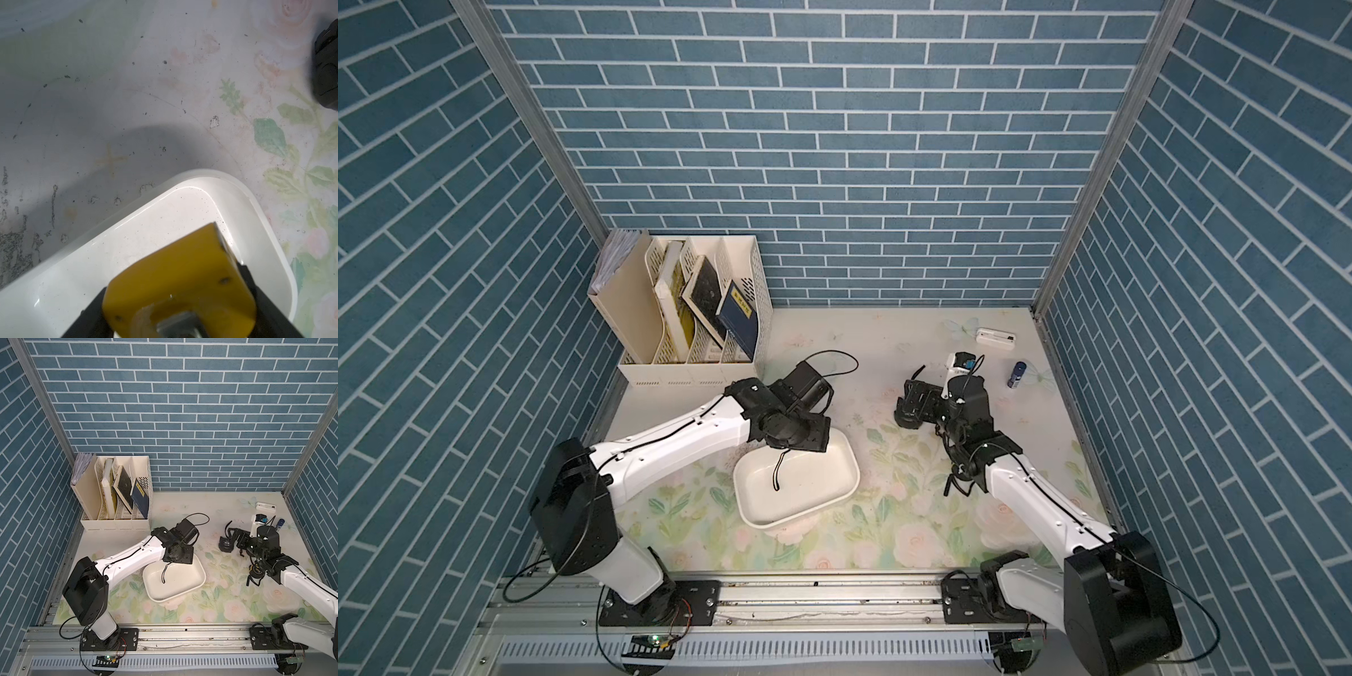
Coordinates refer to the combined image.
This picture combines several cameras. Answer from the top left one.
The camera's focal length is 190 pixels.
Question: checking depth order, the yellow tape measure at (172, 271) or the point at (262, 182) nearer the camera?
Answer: the yellow tape measure at (172, 271)

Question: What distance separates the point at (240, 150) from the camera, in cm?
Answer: 20.5cm

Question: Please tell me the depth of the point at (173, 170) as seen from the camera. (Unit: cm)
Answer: 19.9cm

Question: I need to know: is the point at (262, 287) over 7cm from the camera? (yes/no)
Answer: yes

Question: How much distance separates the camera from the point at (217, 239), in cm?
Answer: 6.9cm

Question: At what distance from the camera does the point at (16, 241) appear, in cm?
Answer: 18.9cm

